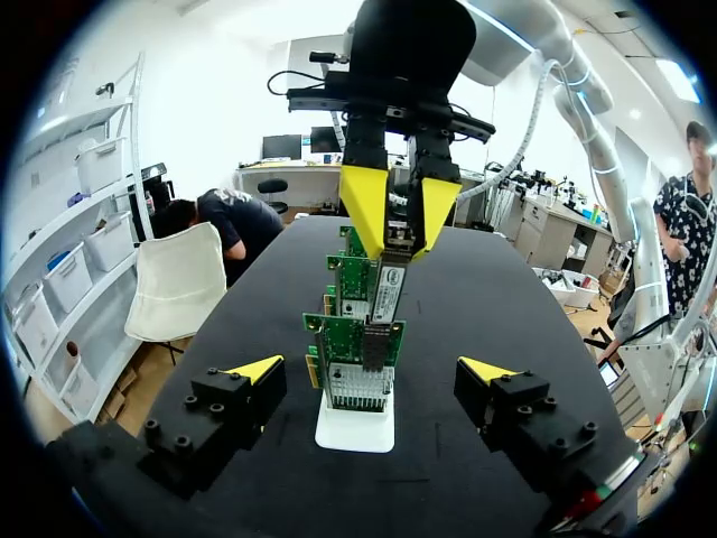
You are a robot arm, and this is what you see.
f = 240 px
measured depth of the spot at pixel 525,219:
174 centimetres.
far object the spot at pixel 525,220 vs the spot at pixel 230,140:
The spot at pixel 230,140.
distance from camera to the spot at pixel 264,285:
41 centimetres.
